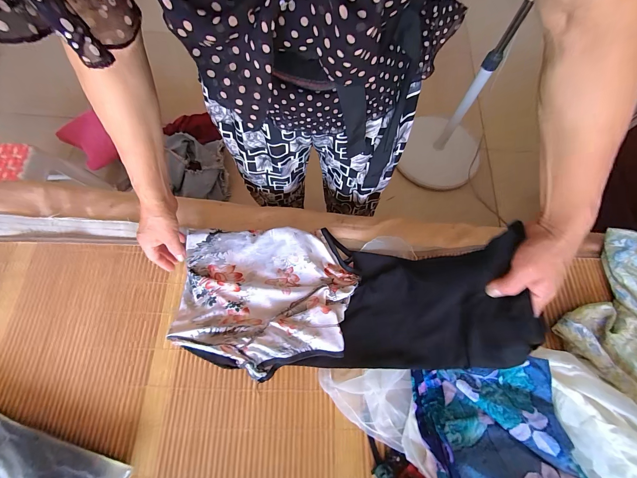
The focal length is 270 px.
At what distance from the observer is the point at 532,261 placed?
28.5 centimetres

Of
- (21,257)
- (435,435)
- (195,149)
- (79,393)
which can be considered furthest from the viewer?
(195,149)

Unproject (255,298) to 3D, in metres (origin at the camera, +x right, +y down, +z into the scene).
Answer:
(-0.108, 0.102, 0.470)

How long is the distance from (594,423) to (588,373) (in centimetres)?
6.4

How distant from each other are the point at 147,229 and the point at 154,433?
313 mm

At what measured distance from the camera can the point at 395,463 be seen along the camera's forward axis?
41.4 centimetres

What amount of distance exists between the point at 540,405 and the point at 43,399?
757 mm

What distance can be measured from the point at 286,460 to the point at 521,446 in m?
0.34

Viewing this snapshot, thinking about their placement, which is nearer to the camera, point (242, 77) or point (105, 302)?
point (242, 77)

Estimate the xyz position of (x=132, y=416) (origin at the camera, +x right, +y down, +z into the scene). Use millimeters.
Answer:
(-291, 278, 430)

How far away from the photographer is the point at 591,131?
25.6cm

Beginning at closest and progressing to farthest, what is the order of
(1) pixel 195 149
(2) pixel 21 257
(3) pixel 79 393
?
(3) pixel 79 393 < (2) pixel 21 257 < (1) pixel 195 149

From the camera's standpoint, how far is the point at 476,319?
34.3 cm

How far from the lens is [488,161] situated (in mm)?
1199

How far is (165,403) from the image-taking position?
436 millimetres

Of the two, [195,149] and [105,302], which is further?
[195,149]

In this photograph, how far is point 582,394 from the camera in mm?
396

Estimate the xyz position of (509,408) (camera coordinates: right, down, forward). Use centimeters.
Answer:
(27.8, 24.6, 40.0)

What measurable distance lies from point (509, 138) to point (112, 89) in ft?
4.35

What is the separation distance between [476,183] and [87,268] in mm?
1380

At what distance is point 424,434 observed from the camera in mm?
408

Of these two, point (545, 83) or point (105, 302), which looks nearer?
point (545, 83)

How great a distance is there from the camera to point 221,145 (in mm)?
1075
